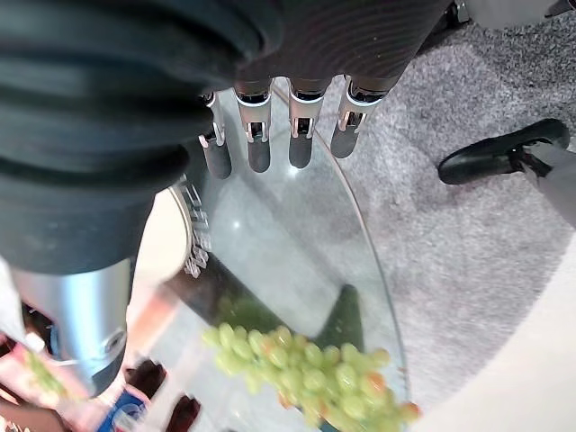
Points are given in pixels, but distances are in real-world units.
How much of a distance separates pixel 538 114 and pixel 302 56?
2.182 feet

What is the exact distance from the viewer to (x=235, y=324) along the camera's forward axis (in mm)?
412

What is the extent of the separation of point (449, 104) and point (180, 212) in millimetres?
541

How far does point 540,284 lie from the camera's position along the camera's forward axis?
0.675 metres

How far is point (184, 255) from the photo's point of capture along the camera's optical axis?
1.038 feet

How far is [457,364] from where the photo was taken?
0.899 meters

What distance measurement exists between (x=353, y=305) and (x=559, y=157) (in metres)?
0.380

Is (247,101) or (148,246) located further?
(148,246)

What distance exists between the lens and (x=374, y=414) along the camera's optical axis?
28.7 cm

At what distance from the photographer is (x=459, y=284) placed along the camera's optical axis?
2.428 feet

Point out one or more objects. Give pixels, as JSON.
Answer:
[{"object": "grapes", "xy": [306, 368]}]

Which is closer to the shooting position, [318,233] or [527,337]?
[318,233]

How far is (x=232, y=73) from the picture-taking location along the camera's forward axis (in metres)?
0.060

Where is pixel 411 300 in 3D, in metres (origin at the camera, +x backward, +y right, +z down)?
(-0.816, 0.389, 0.196)

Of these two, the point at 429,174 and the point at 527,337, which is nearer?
the point at 429,174

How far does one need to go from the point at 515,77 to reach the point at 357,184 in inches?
12.96

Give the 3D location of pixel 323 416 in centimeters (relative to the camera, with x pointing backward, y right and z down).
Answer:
(-30.4, 5.1, 19.6)

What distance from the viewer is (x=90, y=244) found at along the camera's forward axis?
5.2 centimetres
